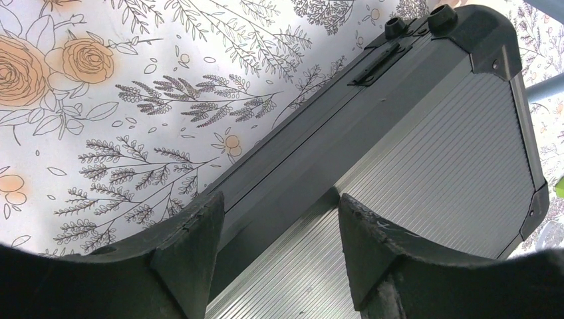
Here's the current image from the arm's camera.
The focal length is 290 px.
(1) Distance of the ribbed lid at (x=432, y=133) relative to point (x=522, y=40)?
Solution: The distance is about 28.1 centimeters.
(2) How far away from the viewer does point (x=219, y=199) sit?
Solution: It's about 13.5 centimeters away.
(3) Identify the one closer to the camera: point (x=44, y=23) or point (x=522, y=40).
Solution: Point (x=44, y=23) sits closer.
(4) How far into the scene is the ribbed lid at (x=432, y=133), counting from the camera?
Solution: About 16.8 centimeters.
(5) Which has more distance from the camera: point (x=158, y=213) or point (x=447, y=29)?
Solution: Farther: point (x=158, y=213)
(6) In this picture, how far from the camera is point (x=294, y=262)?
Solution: Depth: 15.2 centimeters.
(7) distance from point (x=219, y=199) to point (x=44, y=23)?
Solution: Just about 14.4 centimeters.
